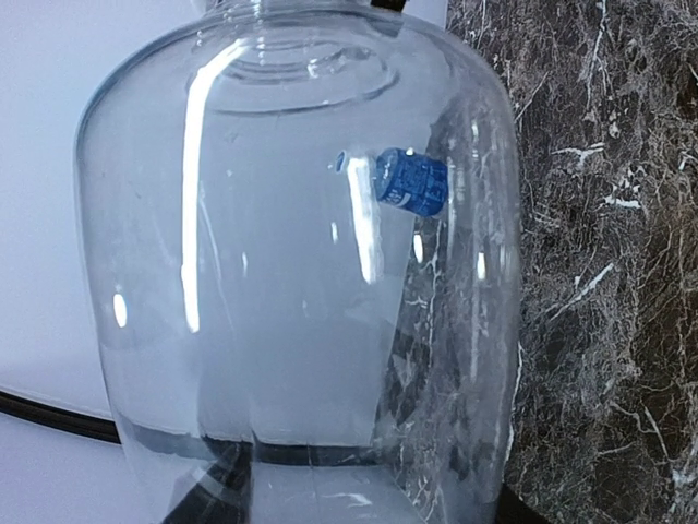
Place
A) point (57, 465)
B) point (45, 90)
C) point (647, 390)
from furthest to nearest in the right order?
1. point (45, 90)
2. point (57, 465)
3. point (647, 390)

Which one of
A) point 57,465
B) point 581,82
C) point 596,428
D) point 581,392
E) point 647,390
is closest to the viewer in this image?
point 647,390

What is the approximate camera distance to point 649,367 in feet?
0.671

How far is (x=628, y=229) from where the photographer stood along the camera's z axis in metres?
0.244

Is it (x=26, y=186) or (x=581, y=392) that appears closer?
(x=581, y=392)

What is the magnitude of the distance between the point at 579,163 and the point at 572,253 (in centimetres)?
9.0

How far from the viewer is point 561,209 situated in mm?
323

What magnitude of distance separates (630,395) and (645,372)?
2.2 cm

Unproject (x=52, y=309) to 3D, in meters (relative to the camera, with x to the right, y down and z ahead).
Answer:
(-0.484, 0.078, 0.498)

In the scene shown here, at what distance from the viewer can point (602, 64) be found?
0.271 m

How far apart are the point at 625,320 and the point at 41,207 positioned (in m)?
0.776

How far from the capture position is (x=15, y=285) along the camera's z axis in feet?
1.545

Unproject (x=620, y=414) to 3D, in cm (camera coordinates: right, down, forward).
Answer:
(21.9, 11.8, 21.9)

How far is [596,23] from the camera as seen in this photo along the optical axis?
0.273 metres

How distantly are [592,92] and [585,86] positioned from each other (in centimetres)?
1.3

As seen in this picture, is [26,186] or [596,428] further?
[26,186]

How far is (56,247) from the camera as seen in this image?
0.494 m

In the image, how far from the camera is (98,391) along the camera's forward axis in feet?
1.736

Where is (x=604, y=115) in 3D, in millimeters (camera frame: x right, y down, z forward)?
(250, -139, 273)

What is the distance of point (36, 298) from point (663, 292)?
2.649ft

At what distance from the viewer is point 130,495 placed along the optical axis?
0.408 meters

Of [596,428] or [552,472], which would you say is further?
[552,472]

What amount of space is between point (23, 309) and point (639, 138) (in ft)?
2.811
